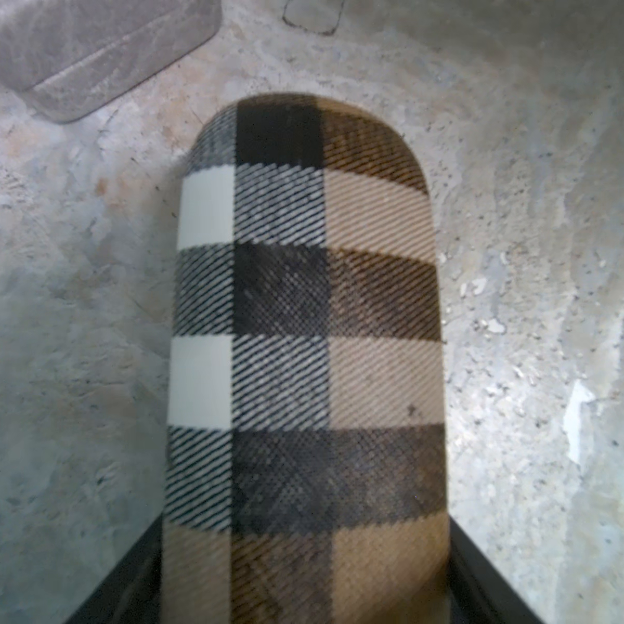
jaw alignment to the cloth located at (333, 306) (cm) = 0.6 to the right, then 5.9 up
